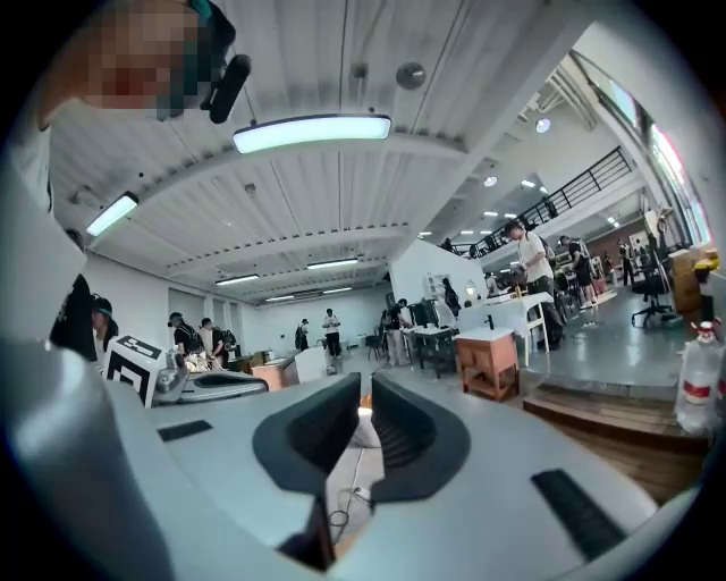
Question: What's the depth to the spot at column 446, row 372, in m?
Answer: The spot at column 446, row 372 appears at a camera distance of 2.74 m.

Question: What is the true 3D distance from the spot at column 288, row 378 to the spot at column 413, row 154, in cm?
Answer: A string stretched from the spot at column 288, row 378 to the spot at column 413, row 154 would measure 364 cm.

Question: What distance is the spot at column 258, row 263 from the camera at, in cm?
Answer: Seen from the camera, the spot at column 258, row 263 lies at a depth of 366 cm.

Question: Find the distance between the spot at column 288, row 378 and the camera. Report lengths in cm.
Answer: The distance between the lens and the spot at column 288, row 378 is 245 cm.

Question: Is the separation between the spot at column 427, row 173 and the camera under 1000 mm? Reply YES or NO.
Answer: NO

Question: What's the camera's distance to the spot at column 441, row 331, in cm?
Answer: The spot at column 441, row 331 lies at roughly 273 cm from the camera.

